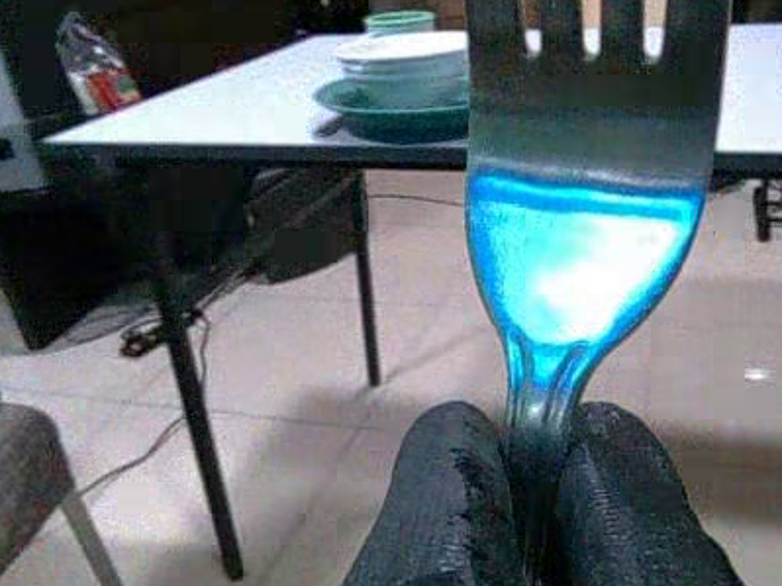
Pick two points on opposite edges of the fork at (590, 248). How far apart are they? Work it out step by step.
Physical size: about 3.0 cm
Opposite edges: (469, 248), (688, 248)
Apparent size = 688 - 469 = 219 px
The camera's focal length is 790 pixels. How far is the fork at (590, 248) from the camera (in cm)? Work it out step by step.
Depth = focal length * physical size / apparent size = 790 * 3.0 / 219 = 10.8 cm
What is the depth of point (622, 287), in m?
0.104
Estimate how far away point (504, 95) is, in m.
0.114
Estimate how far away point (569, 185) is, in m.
0.109
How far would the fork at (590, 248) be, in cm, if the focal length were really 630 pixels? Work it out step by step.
Depth = focal length * physical size / apparent size = 630 * 3.0 / 219 = 8.6 cm
